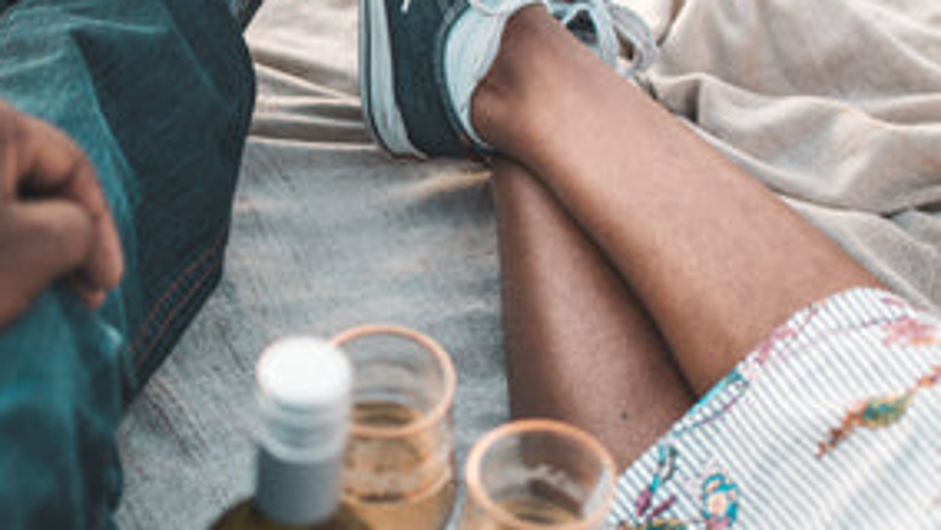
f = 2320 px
> Relative to the camera, is point x=720, y=313 nearer than point x=28, y=409?
A) Yes
B) No
B
> Along the viewing direction, how far away is the bottle cap seen at x=303, y=399?
A) 0.880m
B) 1.267m
C) 0.611m
A
> Give me the range from the camera to point x=395, y=485.
A) 0.993m
B) 2.037m
A
